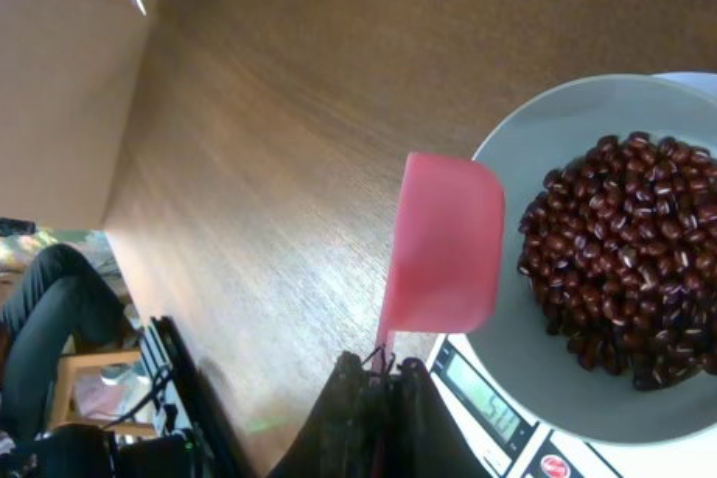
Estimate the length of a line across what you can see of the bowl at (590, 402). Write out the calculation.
Actual span ≈ 11.4 cm
Opposite edges: (634, 444), (650, 77)
Span in the image = √((650 - 634)² + (444 - 77)²) = 367 px
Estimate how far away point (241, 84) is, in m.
0.552
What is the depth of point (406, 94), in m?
0.364
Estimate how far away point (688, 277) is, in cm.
17.6
